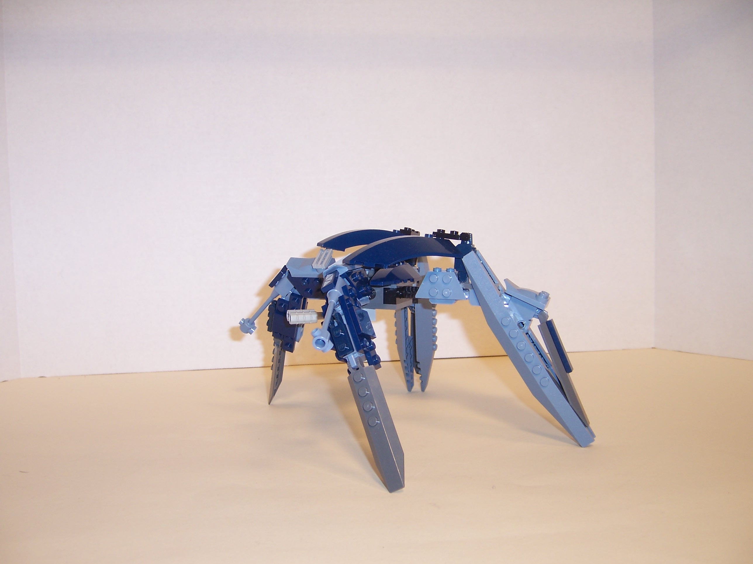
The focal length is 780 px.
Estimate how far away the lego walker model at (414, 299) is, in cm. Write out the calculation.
Endpoints: (269, 399), (557, 331)
True size ≈ 18.4 cm
Size in pixels = √((557 − 269)² + (399 − 331)²) = 296 px
Depth = focal length × true size ÷ size in pixels = 780 × 18.4 ÷ 296 = 48.5 cm
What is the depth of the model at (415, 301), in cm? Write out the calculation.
Endpoints: (268, 403), (558, 332)
True size ≈ 18.6 cm
Size in pixels = √((558 − 268)² + (403 − 332)²) = 299 px
Depth = focal length × true size ÷ size in pixels = 780 × 18.6 ÷ 299 = 48.5 cm
